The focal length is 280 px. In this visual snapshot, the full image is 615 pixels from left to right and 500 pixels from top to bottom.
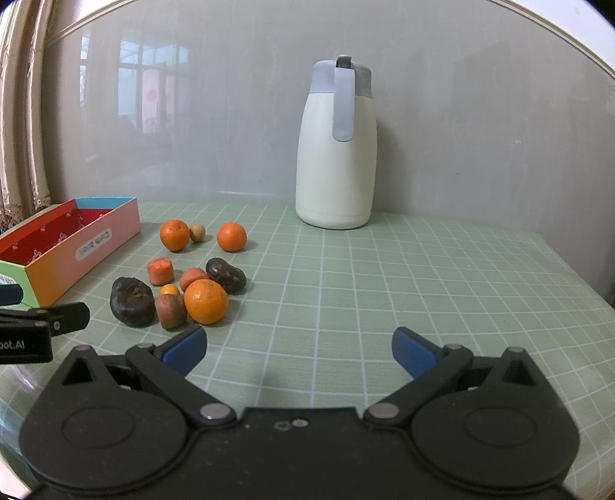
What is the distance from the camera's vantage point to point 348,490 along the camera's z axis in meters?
0.04

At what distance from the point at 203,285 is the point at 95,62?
708 mm

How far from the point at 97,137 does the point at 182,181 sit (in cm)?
29.0

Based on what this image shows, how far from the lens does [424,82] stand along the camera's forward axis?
42.2 centimetres

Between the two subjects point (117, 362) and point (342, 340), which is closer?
point (117, 362)

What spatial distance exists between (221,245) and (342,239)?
170mm

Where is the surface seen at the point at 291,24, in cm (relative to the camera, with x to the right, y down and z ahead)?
(-1.8, -44.4, 40.2)

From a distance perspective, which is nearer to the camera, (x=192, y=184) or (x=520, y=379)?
(x=520, y=379)

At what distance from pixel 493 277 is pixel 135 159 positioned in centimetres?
73.1

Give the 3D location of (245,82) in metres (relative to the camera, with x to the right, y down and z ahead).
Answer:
(-0.107, -0.341, 0.465)

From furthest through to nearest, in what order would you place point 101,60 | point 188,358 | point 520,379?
point 101,60
point 188,358
point 520,379

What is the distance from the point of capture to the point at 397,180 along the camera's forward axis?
20.25 inches

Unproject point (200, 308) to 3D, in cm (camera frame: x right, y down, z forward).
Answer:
(-8.2, 3.8, 22.1)

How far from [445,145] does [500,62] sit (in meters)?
0.24

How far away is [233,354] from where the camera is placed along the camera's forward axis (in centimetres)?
20.9

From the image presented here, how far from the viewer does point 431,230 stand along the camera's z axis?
462 mm

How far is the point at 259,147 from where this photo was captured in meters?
0.52

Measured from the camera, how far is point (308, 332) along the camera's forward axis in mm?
236

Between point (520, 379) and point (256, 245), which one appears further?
point (256, 245)

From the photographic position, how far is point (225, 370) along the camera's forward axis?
194 millimetres

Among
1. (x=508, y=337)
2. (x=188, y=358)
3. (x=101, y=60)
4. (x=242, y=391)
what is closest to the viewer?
(x=188, y=358)

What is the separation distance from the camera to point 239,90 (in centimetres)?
47.3

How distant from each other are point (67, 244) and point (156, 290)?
130 millimetres
